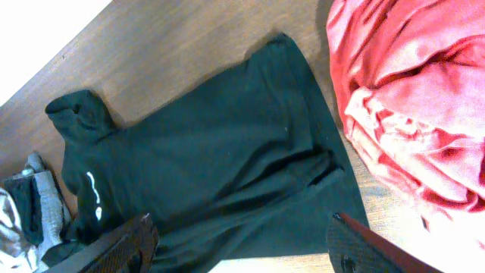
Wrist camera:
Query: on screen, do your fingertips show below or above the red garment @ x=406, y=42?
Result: In the image, the fingertips are below the red garment @ x=406, y=42.
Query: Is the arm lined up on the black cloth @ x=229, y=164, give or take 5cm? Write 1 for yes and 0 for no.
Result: 0
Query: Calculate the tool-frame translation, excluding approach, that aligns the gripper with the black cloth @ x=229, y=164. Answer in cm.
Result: Go 1.6cm left and 11.0cm down.
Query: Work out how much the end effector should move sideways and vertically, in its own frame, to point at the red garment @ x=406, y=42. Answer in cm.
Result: You'd move 13.0cm right and 5.8cm up.
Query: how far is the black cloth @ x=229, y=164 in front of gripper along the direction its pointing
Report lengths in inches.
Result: 9.0in forward.
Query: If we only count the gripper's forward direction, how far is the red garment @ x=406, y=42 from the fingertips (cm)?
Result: Roughly 13.3cm.
